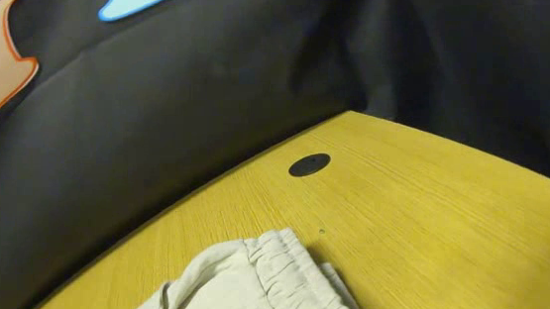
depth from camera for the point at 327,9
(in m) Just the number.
0.53

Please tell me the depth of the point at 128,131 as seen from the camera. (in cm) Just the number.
46

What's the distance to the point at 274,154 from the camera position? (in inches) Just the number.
20

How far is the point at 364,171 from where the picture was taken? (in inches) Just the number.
13

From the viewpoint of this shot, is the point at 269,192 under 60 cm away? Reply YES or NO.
YES

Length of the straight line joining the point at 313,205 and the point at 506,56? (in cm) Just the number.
52

